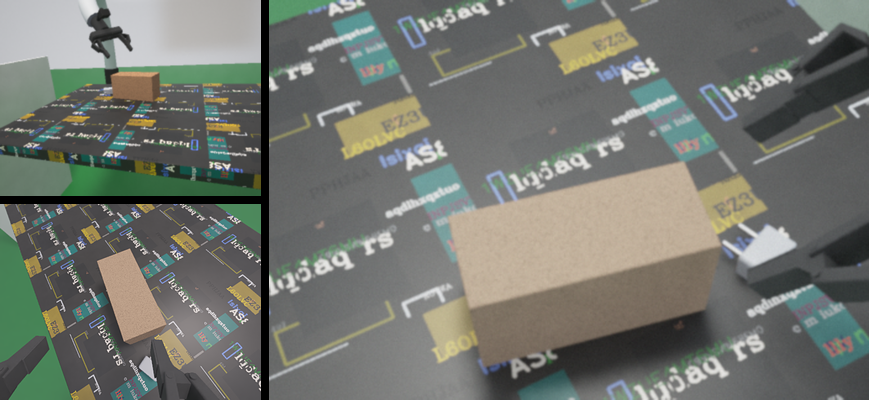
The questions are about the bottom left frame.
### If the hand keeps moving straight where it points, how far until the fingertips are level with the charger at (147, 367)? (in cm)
about 6.6 cm

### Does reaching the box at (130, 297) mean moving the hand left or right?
right

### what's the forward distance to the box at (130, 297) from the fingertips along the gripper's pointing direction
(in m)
about 0.097 m

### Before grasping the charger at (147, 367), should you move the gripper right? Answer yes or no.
yes

